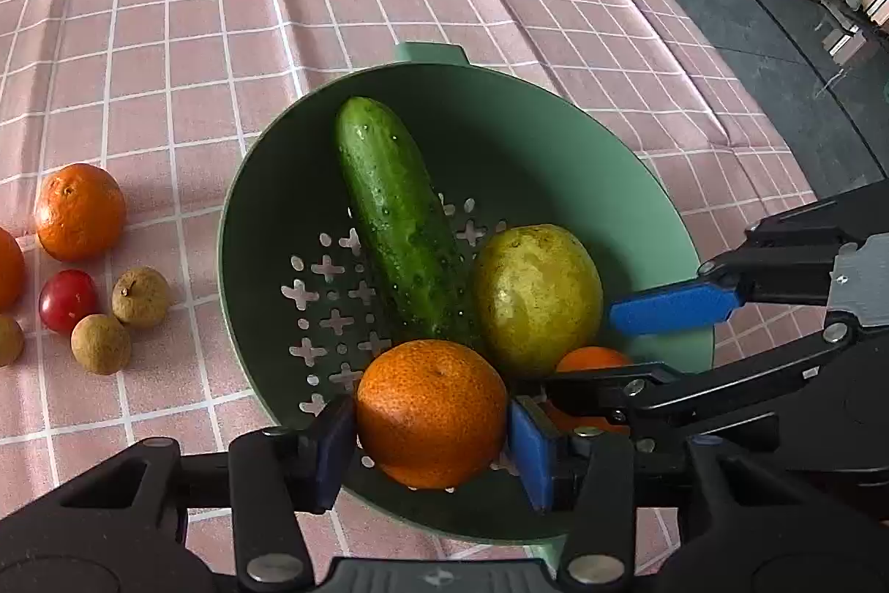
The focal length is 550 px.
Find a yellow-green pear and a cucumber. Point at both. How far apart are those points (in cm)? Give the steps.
Yellow-green pear: pixel (537, 295), depth: about 21.6 cm
Cucumber: pixel (399, 223), depth: about 20.1 cm
Offset in the image plane: about 6.0 cm
Depth offset = 21.6 - 20.1 = 1.5 cm
Distance = sqrt(offset in the image plane^2 + depth offset^2) = sqrt(6.0^2 + 1.5^2) = 6.2 cm
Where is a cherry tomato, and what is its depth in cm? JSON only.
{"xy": [66, 299], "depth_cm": 19.1}
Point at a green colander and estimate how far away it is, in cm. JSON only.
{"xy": [581, 142], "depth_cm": 24.6}
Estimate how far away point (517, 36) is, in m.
0.377
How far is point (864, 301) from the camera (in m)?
0.113
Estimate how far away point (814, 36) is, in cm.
184.8
